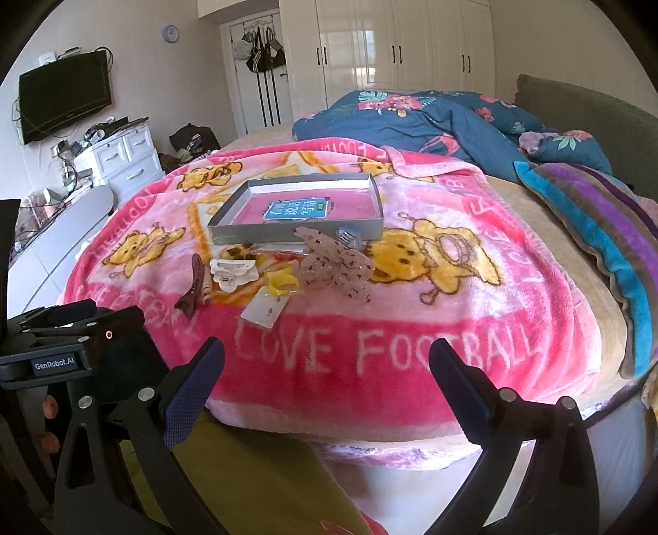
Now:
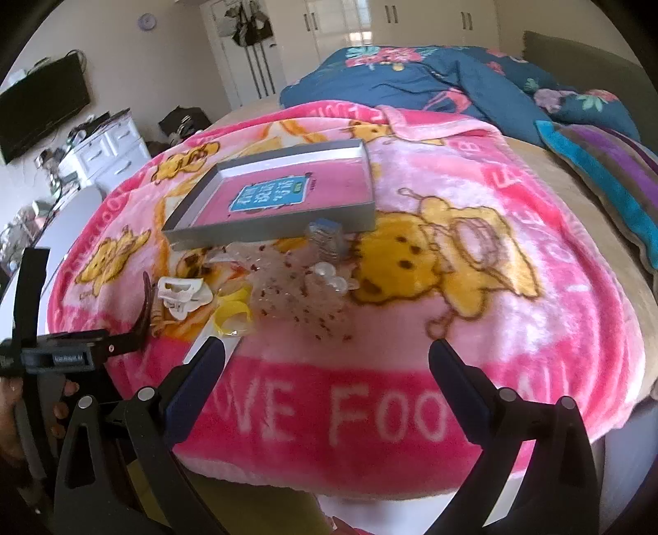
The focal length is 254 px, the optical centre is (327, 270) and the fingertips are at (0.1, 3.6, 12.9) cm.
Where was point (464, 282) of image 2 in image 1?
[444, 272]
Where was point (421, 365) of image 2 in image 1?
[418, 318]
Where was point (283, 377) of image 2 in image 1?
[322, 325]
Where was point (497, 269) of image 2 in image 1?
[468, 264]
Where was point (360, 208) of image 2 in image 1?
[373, 222]
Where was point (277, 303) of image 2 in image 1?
[320, 274]
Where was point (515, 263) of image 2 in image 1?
[483, 262]
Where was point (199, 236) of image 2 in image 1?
[240, 233]
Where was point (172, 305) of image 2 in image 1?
[225, 279]
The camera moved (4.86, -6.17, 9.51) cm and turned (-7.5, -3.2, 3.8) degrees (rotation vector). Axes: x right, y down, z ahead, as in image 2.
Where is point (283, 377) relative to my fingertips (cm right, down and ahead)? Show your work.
Match in image 1: (322, 325)
Lens distortion: too large to triangulate
Estimated depth ~ 18.8 cm
Right of the camera ~ -3.5 cm
Down from the camera ~ 8.5 cm
Offset = (right, down, depth) - fingertips = (-3.5, 8.5, 18.8) - (0.1, 3.6, 12.9) = (-3.6, 4.9, 5.9) cm
Is that point where the fingertips would close? no
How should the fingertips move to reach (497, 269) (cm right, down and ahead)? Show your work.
Match in image 1: (468, 264)
Lens distortion: large, but it has little effect on this depth
With the camera's turn undone = (468, 264) rotated by (7.5, 3.2, -3.8) degrees = (488, 219)
Shift in y = 219 - 269 = -50 px
Pixels from centre = 219 - 270 = -51 px
Depth = (focal length * move down - pixels from centre * move ahead) / shift = (254 * (-6.17) - (-51) * 9.51) / (-50) = (-1567.18 - (-485.01)) / (-50) = -1082.17 / (-50) = 21.6 cm
Right of the camera ~ 17.5 cm
Down from the camera ~ -0.1 cm
Offset = (right, down, depth) - fingertips = (17.5, -0.1, 21.6) - (0.1, 3.6, 12.9) = (17.4, -3.7, 8.7) cm
Is that point where the fingertips would close? no
